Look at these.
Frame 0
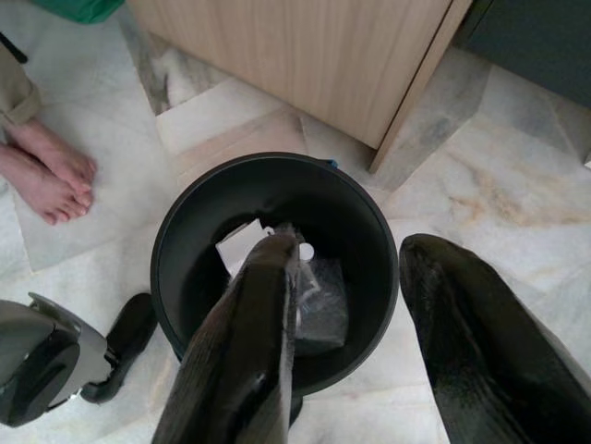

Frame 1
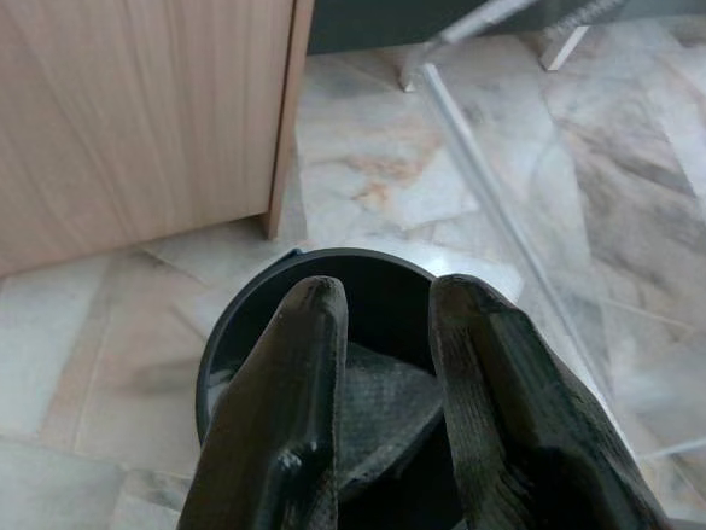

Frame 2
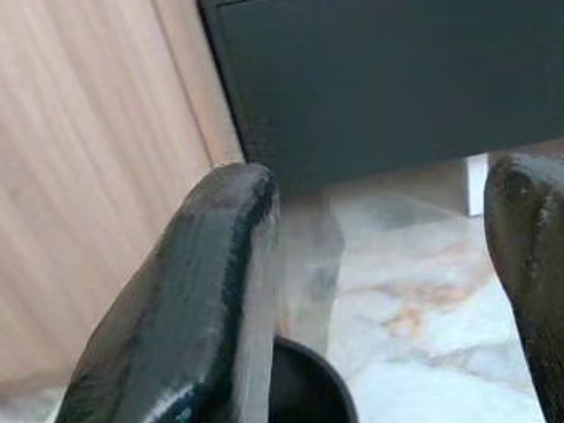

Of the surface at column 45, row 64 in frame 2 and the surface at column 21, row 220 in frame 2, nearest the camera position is the surface at column 45, row 64 in frame 2.
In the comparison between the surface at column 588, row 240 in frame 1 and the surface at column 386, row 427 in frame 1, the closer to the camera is the surface at column 386, row 427 in frame 1.
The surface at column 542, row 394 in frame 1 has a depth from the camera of 6.2 centimetres.
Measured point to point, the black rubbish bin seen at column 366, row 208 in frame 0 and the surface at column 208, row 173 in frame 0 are 20.7 centimetres apart.
